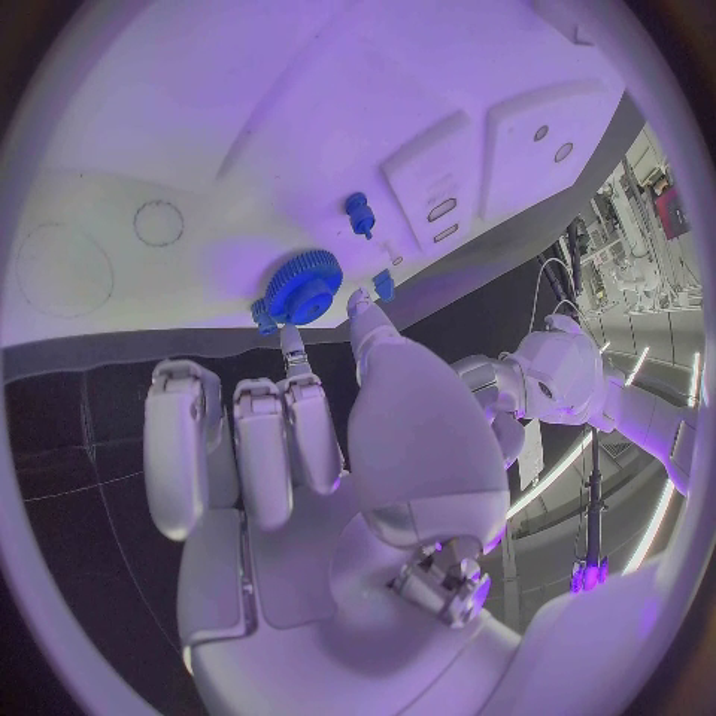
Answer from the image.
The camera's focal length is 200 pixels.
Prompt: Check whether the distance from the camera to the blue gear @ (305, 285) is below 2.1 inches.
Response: No.

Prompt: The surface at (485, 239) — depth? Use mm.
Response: I'd estimate 213 millimetres.

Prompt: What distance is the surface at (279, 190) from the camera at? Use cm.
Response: It's roughly 7.7 centimetres from the lens.

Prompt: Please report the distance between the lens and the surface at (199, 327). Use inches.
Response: The camera is 5.6 inches from the surface at (199, 327).

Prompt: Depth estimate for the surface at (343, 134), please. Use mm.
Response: Roughly 65 millimetres from the viewpoint.

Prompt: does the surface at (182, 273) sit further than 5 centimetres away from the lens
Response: Yes.

